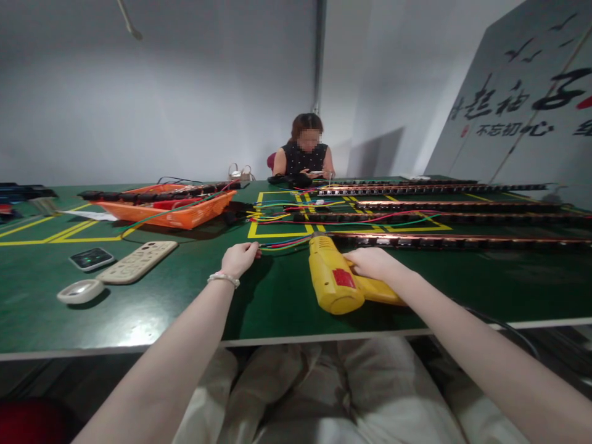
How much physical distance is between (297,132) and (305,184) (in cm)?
45.9

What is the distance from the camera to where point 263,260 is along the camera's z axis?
18.07 inches

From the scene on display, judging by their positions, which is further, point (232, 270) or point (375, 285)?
point (232, 270)

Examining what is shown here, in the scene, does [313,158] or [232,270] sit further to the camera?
[313,158]

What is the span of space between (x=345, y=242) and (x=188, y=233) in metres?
0.458

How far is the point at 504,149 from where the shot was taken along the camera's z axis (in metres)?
1.108

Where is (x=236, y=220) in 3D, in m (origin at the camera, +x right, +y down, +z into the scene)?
(-0.194, -0.005, 0.644)

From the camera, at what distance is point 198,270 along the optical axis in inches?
17.01

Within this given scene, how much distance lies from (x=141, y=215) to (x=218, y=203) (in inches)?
9.67

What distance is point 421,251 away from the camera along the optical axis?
49.3 cm

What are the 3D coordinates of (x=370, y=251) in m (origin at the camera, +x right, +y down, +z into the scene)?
(0.137, 0.072, 0.366)

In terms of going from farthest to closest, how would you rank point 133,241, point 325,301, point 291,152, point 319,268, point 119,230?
1. point 291,152
2. point 119,230
3. point 133,241
4. point 319,268
5. point 325,301

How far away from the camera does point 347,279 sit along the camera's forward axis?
0.300 metres

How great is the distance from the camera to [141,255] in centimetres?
46.0

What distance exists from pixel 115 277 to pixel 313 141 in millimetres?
1228

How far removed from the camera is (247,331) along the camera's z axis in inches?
11.22

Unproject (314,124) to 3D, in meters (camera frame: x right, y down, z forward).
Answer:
(0.100, -0.723, 1.110)

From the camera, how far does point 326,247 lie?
0.410m

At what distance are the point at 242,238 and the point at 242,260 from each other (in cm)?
18.1

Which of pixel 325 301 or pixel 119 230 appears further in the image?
pixel 119 230

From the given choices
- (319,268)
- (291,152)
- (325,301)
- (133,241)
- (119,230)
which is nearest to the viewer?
(325,301)

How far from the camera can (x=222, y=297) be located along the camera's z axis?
305 millimetres

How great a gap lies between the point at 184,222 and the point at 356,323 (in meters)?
0.548
